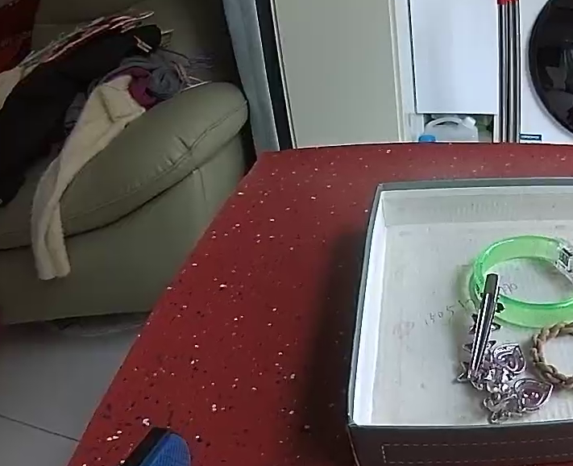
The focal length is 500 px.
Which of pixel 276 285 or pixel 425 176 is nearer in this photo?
pixel 276 285

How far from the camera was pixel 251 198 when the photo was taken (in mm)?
459

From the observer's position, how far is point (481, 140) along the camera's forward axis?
1.31 meters

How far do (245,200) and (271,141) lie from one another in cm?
76.9

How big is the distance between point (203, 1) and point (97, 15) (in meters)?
0.38

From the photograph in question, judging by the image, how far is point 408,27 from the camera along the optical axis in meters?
1.21

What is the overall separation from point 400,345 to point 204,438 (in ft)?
0.38

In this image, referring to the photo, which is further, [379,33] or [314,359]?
[379,33]

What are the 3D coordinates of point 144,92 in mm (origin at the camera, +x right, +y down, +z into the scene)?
(-330, -318, 1071)

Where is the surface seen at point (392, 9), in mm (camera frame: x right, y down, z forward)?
(194, -463, 933)

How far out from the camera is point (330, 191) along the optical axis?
44.2 cm

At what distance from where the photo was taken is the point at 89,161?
953mm

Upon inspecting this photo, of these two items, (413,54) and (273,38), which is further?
(413,54)

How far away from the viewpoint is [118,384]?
0.937 feet

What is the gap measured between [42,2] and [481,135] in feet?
5.11

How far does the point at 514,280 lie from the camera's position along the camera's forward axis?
27.8 centimetres

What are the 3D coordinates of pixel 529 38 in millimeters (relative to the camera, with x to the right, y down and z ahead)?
(585, -515, 1089)

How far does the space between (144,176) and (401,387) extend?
76.8 cm

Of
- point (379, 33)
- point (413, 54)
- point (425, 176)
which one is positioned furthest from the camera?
point (413, 54)

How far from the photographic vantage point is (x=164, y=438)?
4.06 inches

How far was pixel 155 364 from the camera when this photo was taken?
29.4 cm

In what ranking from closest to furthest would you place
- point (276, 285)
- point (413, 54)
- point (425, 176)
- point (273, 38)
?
1. point (276, 285)
2. point (425, 176)
3. point (273, 38)
4. point (413, 54)

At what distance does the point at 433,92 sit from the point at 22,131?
1046 millimetres
